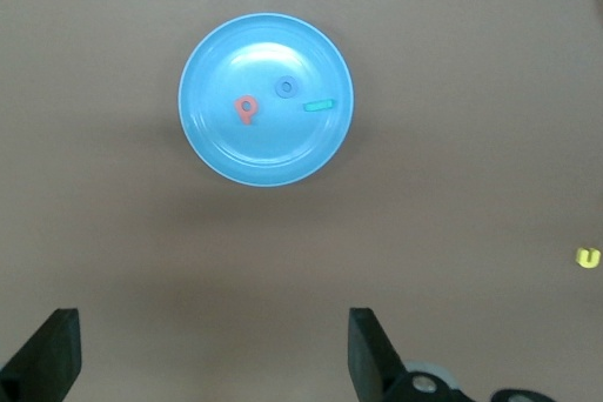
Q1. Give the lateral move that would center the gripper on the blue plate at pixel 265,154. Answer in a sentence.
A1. The arm's lateral step to align the jaws with the blue plate at pixel 265,154 is 34 mm to the right.

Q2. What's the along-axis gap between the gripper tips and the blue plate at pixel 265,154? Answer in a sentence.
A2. Along where the gripper points, the separation between its tips and the blue plate at pixel 265,154 is 383 mm.

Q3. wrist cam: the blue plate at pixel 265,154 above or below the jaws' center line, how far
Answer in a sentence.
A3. Viewed through the wrist-mounted camera, the blue plate at pixel 265,154 is displaced vertically from the gripper's boresight by 19 mm up.

